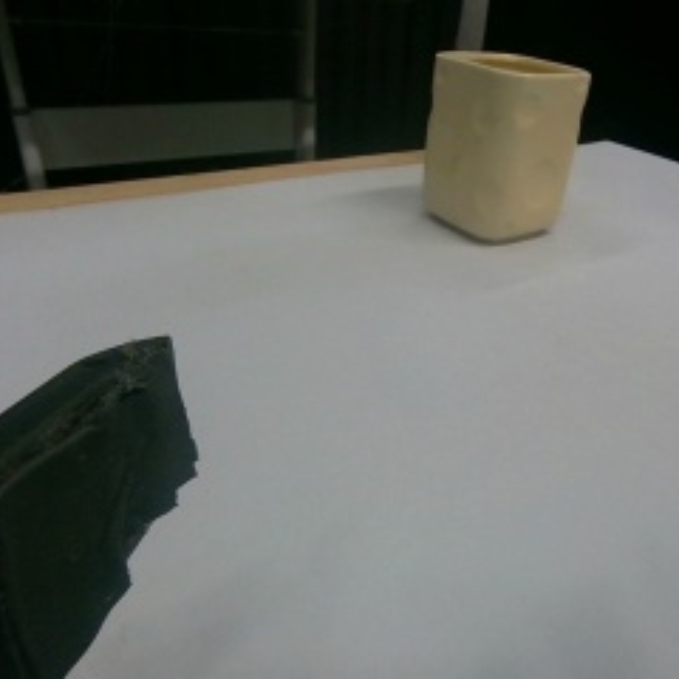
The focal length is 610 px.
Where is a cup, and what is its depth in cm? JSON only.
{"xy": [507, 97], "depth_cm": 36.3}
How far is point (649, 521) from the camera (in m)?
0.213
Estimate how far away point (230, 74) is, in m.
1.775
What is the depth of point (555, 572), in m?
0.190
